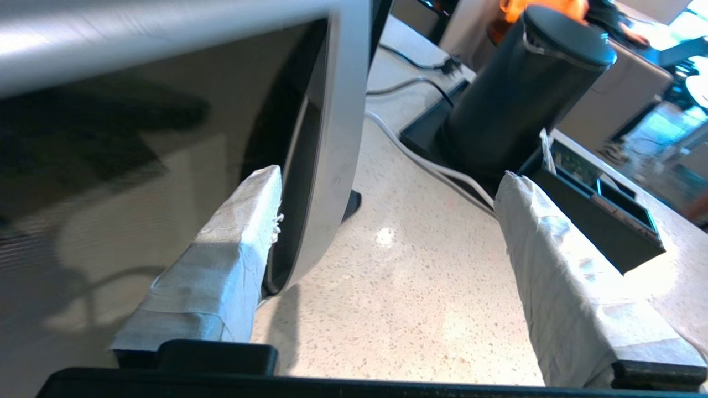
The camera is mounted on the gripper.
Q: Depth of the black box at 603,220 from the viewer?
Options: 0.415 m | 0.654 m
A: 0.415 m
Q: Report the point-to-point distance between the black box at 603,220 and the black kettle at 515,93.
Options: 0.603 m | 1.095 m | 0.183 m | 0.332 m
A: 0.183 m
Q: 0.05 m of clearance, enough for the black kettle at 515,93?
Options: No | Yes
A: No
